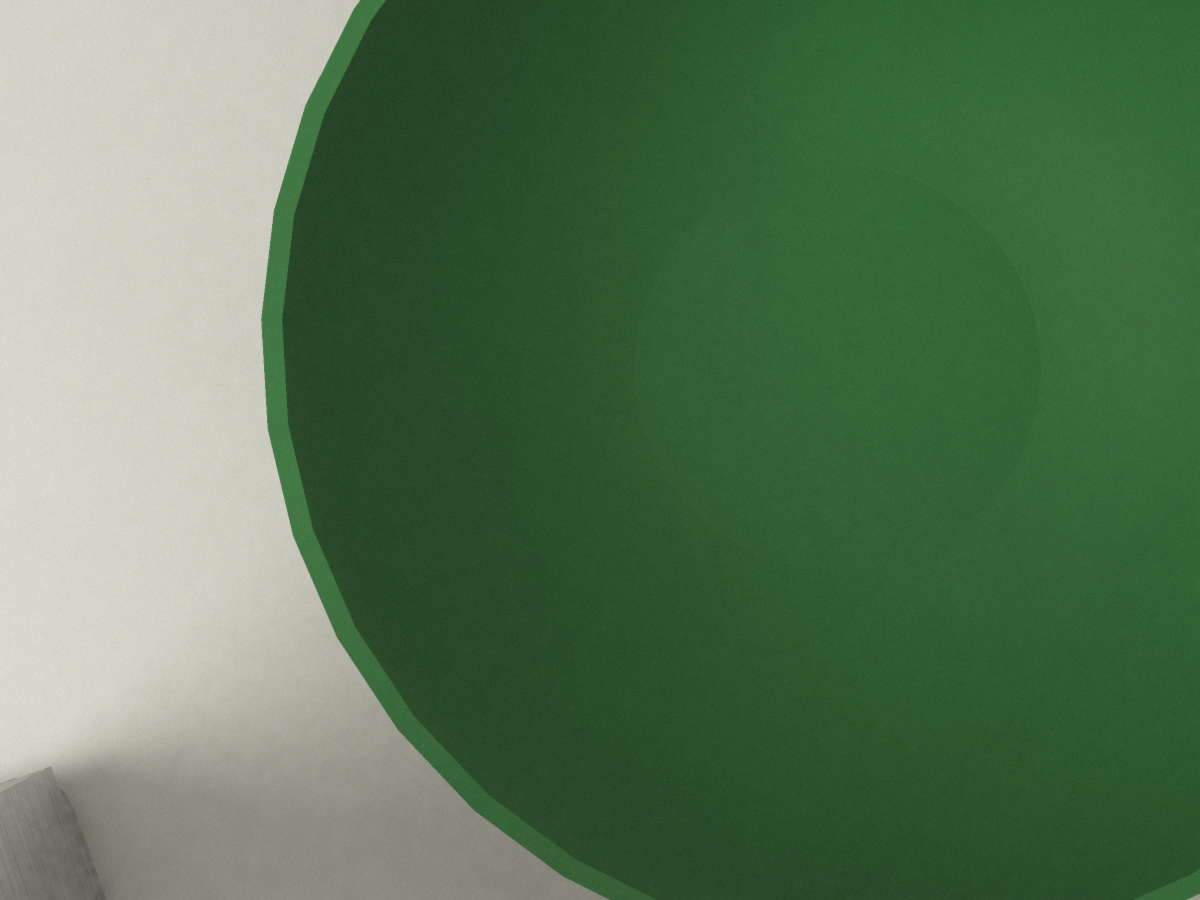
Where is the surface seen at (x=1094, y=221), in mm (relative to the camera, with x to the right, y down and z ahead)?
(87, -40, 315)

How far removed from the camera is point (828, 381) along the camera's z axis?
0.319 m

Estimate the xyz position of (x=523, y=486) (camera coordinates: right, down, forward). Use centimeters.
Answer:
(-1.3, 0.6, 30.9)

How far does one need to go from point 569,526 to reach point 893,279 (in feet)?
0.239

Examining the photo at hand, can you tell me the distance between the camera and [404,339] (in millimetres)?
294

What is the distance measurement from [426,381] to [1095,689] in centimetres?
12.3

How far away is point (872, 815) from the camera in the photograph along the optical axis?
29.0 centimetres

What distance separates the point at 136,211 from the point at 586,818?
0.140m

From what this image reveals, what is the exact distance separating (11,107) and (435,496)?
111 millimetres

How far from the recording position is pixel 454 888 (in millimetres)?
321

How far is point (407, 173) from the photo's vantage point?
0.288 metres

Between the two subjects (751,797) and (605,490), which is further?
(605,490)

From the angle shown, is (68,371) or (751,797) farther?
(68,371)

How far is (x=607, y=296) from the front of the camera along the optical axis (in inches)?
12.52

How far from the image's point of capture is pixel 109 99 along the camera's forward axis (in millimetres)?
325

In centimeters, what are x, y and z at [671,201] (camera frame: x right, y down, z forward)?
(1.3, -4.4, 31.9)

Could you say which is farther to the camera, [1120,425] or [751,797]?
[1120,425]

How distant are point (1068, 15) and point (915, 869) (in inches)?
5.65

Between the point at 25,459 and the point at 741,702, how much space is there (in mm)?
136

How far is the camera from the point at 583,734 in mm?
288

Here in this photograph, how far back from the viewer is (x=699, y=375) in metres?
0.319
